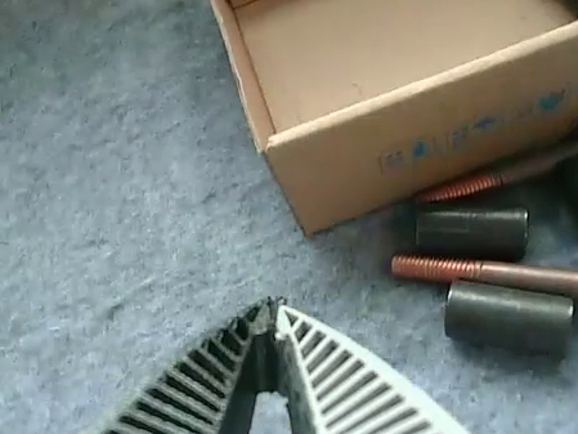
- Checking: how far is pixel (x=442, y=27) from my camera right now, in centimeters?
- Looks like 25.1 centimeters.
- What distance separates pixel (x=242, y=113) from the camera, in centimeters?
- About 26.3 centimeters from the camera.
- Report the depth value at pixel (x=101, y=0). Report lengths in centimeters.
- Roughly 34.8 centimeters.
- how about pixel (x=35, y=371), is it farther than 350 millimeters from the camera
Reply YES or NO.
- NO
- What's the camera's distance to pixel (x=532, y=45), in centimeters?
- The depth is 16.5 centimeters.
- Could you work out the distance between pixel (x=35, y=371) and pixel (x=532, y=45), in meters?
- My estimate is 0.206 meters.
